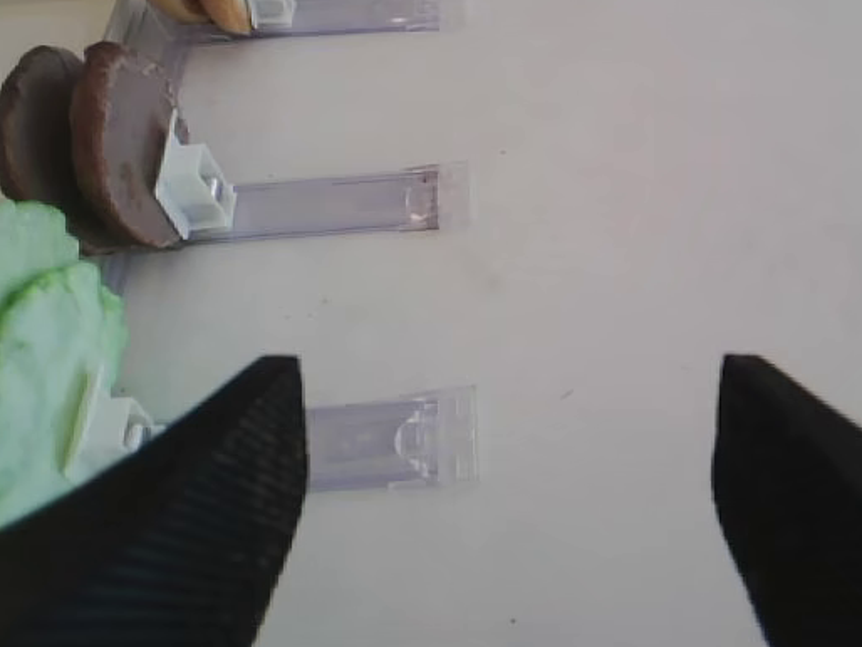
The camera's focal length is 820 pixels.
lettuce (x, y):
(37,351)
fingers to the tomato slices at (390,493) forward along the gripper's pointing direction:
No tomato slices visible.
